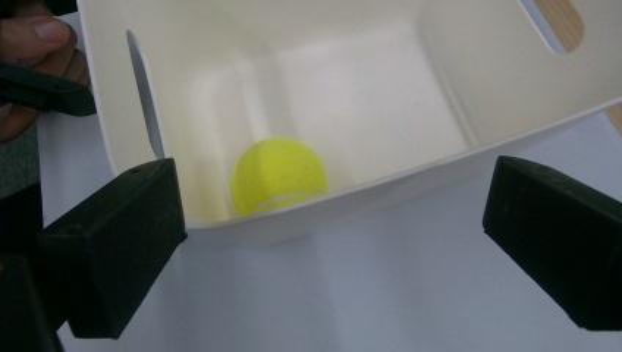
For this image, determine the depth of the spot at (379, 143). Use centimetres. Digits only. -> 27.0
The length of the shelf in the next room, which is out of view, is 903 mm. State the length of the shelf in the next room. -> 903 mm
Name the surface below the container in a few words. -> A plain white surface
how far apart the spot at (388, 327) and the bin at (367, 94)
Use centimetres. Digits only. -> 19.1
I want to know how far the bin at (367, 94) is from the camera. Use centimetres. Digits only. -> 28.5
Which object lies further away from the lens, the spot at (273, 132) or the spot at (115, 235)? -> spot at (273, 132)
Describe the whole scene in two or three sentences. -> A white plastic bin with slots cut in its ends holds a single yellow tennis ball. The bin is over a white surface, with bits of wood-toned material visible at the right. Dark gripper jaws frame the view on both sides, and part of a hand is visible at the upper left.
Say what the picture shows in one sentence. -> The picture shows a yellow tennis ball inside a white plastic container, seen between two dark gripper jaws.
